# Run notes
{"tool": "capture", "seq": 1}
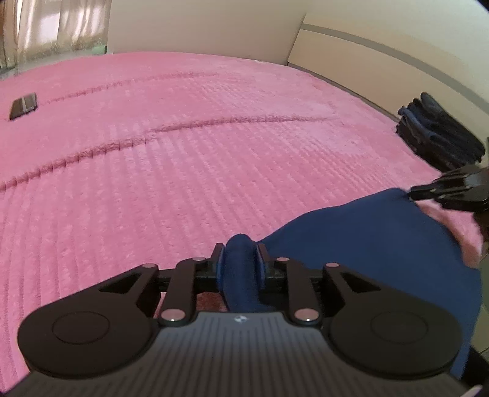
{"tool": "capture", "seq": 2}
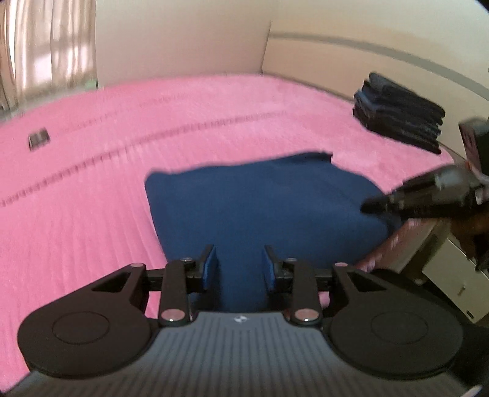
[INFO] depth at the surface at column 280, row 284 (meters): 0.103
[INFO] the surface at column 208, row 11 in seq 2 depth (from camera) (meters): 1.168
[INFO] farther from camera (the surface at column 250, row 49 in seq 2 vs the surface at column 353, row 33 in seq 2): surface at column 250, row 49 in seq 2
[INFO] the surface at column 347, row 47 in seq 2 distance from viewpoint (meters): 1.046
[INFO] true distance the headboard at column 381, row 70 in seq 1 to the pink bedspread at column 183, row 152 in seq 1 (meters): 1.306
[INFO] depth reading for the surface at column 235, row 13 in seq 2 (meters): 1.259
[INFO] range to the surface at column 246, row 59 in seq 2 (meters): 1.556
